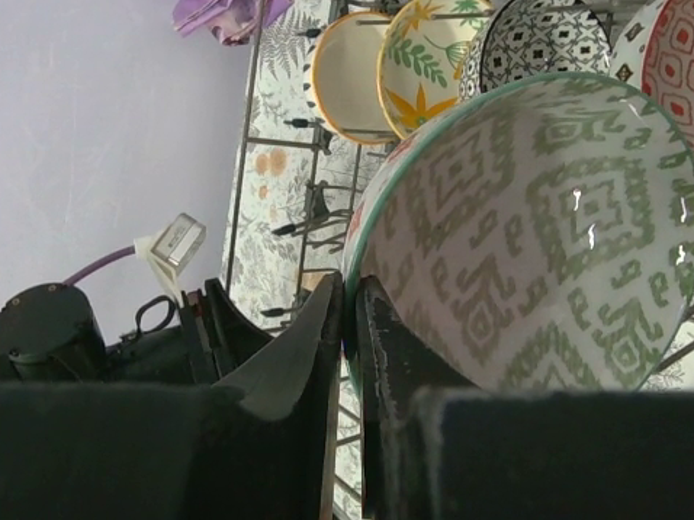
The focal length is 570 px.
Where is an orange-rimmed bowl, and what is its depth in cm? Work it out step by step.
Location: (347, 77)
Edges: (349, 15), (354, 141)
Span in the image = √((354 - 349)² + (141 - 15)²) = 126 px
Actual span ≈ 10.2 cm
Distance from the camera = focal length × actual span / span in the image = 570 × 10.2 / 126 = 46.1 cm
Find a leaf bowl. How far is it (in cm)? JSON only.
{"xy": [434, 55], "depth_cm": 43.0}
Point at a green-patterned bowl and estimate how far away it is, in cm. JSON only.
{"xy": [539, 230], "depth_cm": 19.8}
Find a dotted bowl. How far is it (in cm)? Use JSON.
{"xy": [546, 34], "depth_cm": 36.1}
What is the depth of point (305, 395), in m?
0.040
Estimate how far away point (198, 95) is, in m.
0.844
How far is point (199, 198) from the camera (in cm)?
88.7
